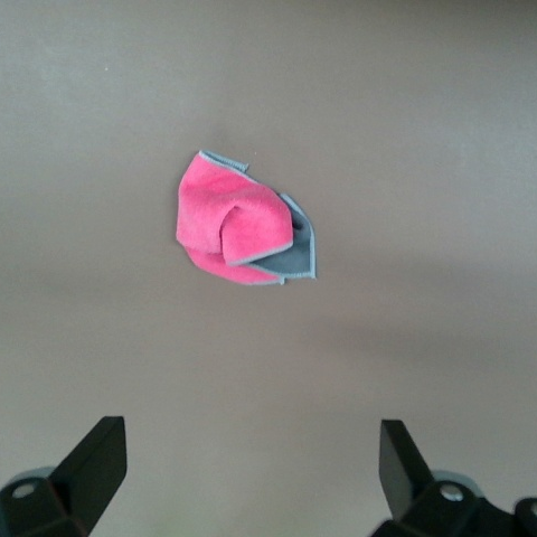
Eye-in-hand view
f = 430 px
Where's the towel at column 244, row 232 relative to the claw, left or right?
From what I can see, left.
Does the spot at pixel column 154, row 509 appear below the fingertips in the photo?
Yes.
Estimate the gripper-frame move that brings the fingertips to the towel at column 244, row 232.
You'd move 3.2 centimetres to the left, 6.5 centimetres up and 33.0 centimetres forward.
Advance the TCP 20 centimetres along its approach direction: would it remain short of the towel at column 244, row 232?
Yes
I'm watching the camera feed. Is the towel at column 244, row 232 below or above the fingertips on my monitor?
In the camera image, the towel at column 244, row 232 is above the fingertips.
